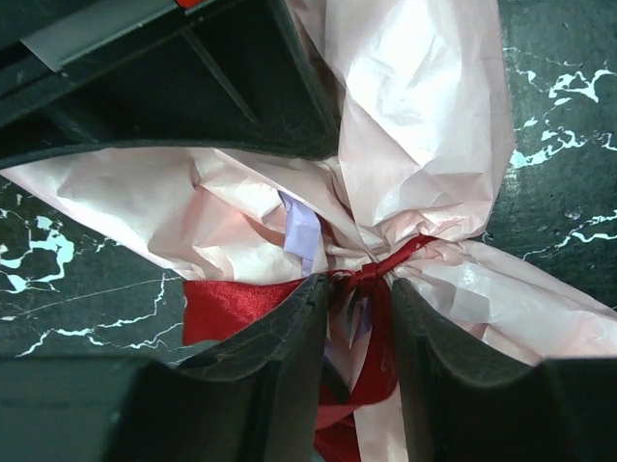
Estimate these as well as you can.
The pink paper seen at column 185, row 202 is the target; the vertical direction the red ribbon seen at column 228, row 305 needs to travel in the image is up.
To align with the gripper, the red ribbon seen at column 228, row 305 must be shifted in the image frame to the right.
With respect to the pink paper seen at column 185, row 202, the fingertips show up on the right side of the frame.
